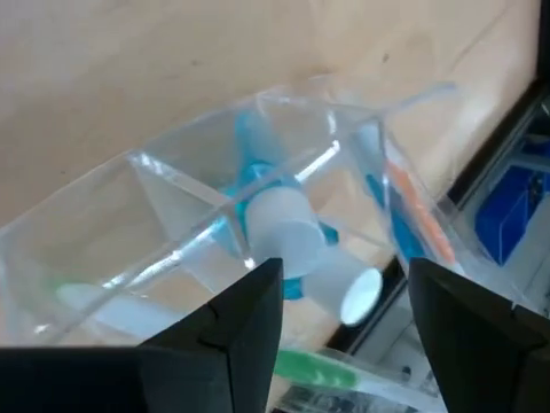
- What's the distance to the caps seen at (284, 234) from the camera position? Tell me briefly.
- Its depth is about 11.3 cm.
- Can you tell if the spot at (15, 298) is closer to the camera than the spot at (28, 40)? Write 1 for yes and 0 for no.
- 0
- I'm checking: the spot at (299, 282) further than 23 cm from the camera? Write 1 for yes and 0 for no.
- 0
